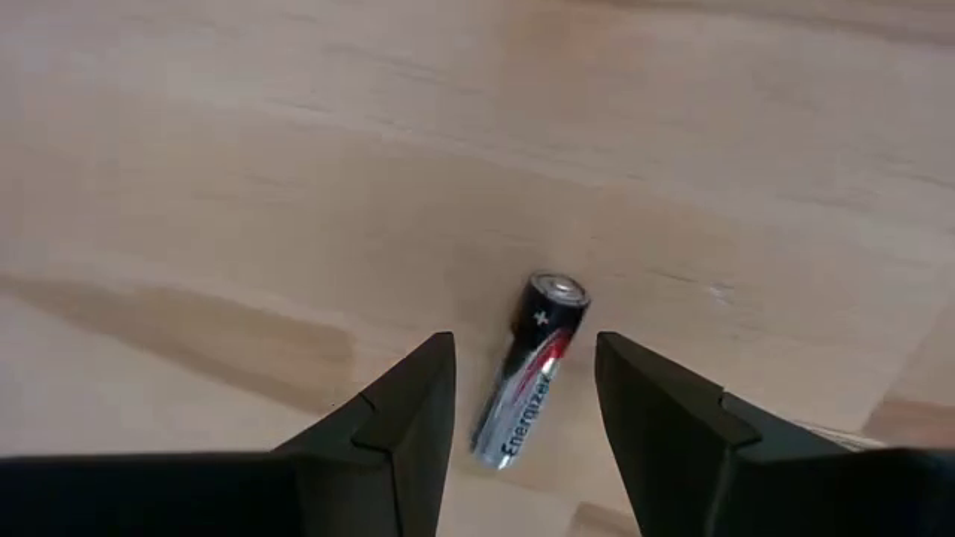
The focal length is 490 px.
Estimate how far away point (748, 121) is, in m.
0.093
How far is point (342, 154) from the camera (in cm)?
10.6
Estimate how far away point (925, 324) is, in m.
0.106
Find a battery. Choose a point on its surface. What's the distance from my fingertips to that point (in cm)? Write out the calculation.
Where the fingertips would meet: at (534, 351), depth ≈ 10.9 cm
Battery: at (555, 299), depth ≈ 10.9 cm
Ahead = object depth - fingertip depth = 10.9 - 10.9 = 0.0 cm
Right of the fingertips ≈ 0.5 cm
Down from the fingertips ≈ -1.2 cm
Distance = sqrt(ahead^2 + right^2 + down^2) = sqrt(0.0^2 + 0.5^2 + (-1.2)^2) = 1.3 cm
